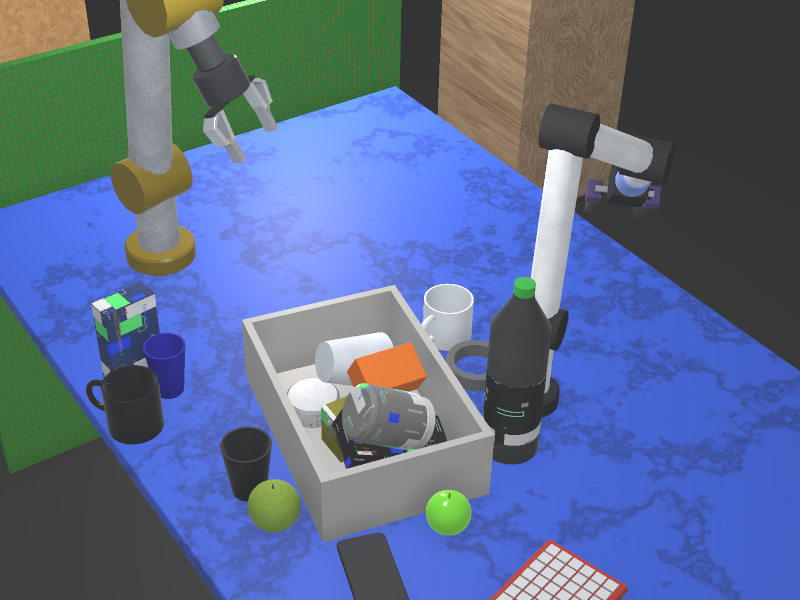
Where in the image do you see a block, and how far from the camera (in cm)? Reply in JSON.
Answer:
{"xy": [389, 369], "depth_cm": 186.8}

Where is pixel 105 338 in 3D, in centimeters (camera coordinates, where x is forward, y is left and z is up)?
(193.8, 45.7, -6.0)

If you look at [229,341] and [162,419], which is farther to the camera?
[229,341]

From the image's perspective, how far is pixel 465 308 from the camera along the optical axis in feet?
6.993

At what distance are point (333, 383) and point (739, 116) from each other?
2.608 meters

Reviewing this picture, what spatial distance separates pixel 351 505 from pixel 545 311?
413mm

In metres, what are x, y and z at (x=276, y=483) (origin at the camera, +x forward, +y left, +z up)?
(1.761, 0.174, -0.259)

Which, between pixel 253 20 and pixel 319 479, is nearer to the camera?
pixel 319 479

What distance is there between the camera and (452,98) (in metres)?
3.647

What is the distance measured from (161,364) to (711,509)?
0.861 metres

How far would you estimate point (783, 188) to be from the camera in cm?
378.8

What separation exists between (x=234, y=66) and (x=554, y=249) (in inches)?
21.43

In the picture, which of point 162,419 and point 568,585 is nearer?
point 568,585

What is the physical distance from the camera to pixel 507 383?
179.8cm

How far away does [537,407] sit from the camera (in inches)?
72.47

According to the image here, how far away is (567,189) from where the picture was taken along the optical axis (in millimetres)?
1765

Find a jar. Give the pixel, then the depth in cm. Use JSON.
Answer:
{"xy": [388, 417], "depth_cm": 172.4}

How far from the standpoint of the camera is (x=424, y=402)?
1785mm

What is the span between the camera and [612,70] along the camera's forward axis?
11.527 feet
